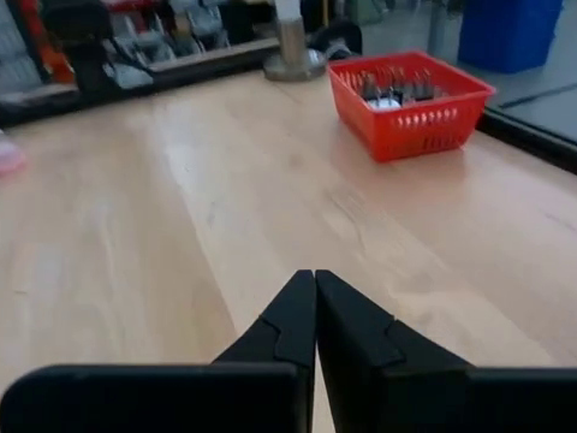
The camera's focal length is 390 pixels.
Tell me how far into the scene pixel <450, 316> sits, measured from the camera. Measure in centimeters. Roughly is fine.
The camera is 22 centimeters from pixel <450, 316>.
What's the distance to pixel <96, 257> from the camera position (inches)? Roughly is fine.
It's 12 inches away.
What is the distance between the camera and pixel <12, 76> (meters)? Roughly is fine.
2.15 meters from the camera.
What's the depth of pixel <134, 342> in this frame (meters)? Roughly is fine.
Roughly 0.23 meters.
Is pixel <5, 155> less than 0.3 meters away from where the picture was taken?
No
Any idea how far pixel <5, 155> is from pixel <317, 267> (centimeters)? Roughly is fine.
38 centimeters
